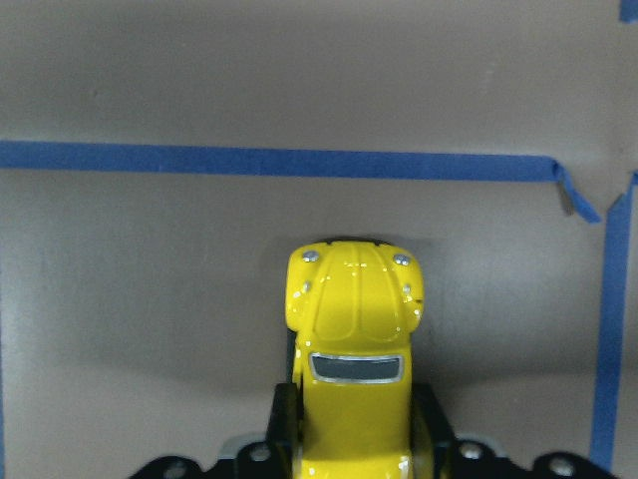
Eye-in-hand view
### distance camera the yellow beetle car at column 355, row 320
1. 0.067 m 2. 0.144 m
2

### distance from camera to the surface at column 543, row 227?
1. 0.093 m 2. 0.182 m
2

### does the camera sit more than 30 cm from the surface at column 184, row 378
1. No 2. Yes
1

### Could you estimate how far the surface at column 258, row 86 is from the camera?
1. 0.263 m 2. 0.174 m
2

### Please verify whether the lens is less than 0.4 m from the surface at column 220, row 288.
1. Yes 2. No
1

